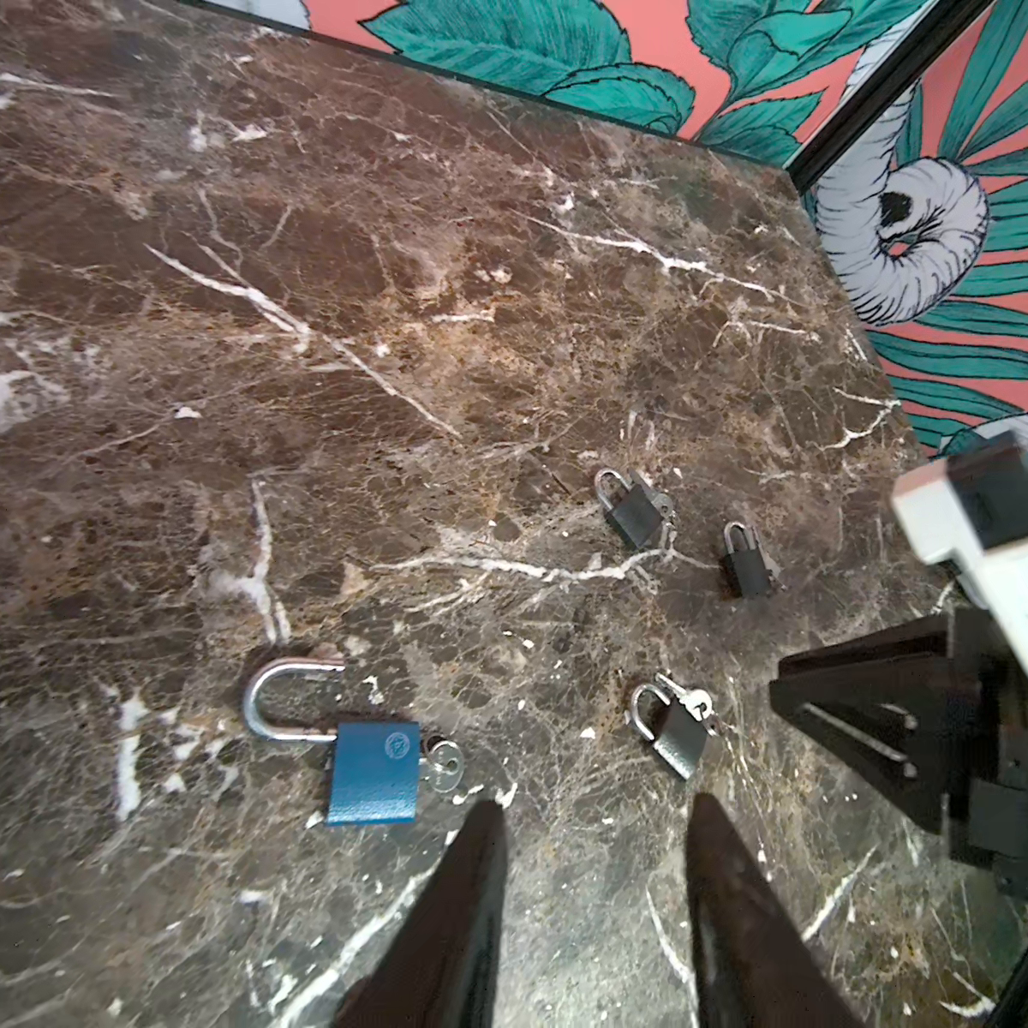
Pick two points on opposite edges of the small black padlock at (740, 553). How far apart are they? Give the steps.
Actual size ≈ 5.2 cm
Edge pixels: (731, 523), (754, 596)
Size in the image = √((754 − 731)² + (596 − 523)²) = 77 px
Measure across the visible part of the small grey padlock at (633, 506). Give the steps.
Actual size ≈ 5.6 cm
Edge pixels: (599, 471), (662, 535)
Size in the image = √((662 − 599)² + (535 − 471)²) = 90 px
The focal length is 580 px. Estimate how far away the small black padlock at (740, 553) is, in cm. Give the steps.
Distance from the camera = focal length × actual size / size in the image = 580 × 5.2 / 77 = 39.2 cm
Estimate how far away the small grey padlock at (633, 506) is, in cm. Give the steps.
Distance from the camera = focal length × actual size / size in the image = 580 × 5.6 / 90 = 36.1 cm
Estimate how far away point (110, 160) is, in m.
0.286
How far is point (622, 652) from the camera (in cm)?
33.5
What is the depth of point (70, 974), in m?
0.186
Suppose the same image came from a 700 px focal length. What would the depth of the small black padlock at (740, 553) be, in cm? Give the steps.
Distance from the camera = focal length × actual size / size in the image = 700 × 5.2 / 77 = 47.3 cm
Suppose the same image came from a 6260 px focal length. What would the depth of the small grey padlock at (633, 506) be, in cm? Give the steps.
Distance from the camera = focal length × actual size / size in the image = 6260 × 5.6 / 90 = 389.5 cm
